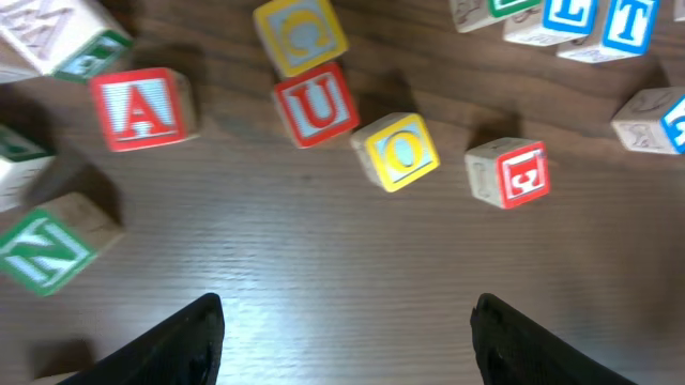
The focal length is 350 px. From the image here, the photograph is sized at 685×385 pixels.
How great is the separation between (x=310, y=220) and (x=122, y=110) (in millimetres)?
102

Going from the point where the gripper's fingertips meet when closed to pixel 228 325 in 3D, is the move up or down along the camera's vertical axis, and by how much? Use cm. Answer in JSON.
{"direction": "down", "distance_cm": 4.2}

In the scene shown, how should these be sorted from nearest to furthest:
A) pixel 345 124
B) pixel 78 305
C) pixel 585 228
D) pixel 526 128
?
pixel 345 124 < pixel 78 305 < pixel 526 128 < pixel 585 228

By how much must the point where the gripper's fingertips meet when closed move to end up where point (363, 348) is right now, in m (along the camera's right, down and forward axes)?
(0.012, 0.065, 0.125)

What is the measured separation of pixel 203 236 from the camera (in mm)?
183

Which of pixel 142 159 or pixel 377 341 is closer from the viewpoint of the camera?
pixel 142 159

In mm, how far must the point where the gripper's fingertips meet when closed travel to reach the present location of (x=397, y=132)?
96

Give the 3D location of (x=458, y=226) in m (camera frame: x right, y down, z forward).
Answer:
(0.071, 0.021, 0.216)

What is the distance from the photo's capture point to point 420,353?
23.1cm

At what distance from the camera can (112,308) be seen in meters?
0.181

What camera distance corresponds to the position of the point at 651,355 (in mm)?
283

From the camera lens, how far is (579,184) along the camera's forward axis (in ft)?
0.757

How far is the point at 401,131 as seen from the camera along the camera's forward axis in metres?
0.164

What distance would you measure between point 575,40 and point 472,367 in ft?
0.716

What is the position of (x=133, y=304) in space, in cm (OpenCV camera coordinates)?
(-11.2, 5.9, 18.3)

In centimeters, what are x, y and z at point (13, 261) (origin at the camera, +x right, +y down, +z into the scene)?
(-13.4, 2.8, 13.9)

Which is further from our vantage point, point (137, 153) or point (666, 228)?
point (666, 228)

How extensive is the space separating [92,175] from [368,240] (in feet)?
0.477

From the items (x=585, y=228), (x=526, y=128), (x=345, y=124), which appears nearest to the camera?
(x=345, y=124)

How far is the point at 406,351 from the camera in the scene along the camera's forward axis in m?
0.228

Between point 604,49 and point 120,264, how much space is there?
276mm

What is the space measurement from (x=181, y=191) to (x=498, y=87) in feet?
0.608

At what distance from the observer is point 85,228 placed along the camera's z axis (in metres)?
0.148

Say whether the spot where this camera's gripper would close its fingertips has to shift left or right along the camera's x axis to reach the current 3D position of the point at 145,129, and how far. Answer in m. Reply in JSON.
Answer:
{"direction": "left", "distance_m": 0.079}

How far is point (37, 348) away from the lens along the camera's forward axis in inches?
6.97

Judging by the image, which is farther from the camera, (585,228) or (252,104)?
(585,228)

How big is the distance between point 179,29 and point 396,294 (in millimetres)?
186
